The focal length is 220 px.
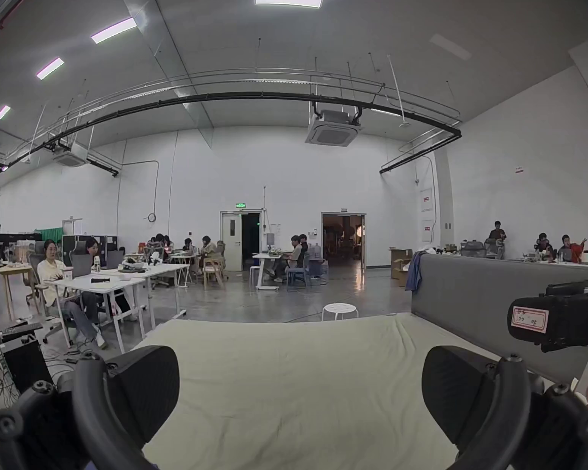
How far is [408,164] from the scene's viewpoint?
25.736ft

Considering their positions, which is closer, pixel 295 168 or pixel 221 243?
pixel 221 243

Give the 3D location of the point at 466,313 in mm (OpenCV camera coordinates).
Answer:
(1038, 465, 973)

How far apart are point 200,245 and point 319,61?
657.8 cm

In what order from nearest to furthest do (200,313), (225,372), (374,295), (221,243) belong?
1. (225,372)
2. (200,313)
3. (374,295)
4. (221,243)

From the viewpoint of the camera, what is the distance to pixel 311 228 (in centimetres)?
740.7

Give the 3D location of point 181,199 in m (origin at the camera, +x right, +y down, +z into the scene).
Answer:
(-4.006, -1.279, 6.977)

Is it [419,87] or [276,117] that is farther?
[276,117]

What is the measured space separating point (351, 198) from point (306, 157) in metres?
2.200

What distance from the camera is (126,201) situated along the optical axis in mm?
6720

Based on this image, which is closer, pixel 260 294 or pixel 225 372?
pixel 225 372

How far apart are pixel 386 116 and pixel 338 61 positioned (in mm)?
2969

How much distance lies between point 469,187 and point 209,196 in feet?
29.757

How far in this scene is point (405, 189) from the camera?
7.786 metres

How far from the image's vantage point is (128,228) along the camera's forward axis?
6.699 m

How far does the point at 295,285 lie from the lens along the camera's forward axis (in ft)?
17.163

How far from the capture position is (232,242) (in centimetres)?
715.9

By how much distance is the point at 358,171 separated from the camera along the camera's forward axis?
7647 millimetres

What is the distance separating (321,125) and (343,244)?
5.026 metres

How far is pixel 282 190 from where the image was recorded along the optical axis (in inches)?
289.44

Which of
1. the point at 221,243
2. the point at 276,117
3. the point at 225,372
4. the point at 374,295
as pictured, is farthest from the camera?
the point at 276,117

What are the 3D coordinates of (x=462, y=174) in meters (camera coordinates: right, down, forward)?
(5.985, -2.230, 5.991)

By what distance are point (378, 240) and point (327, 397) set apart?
761.7cm
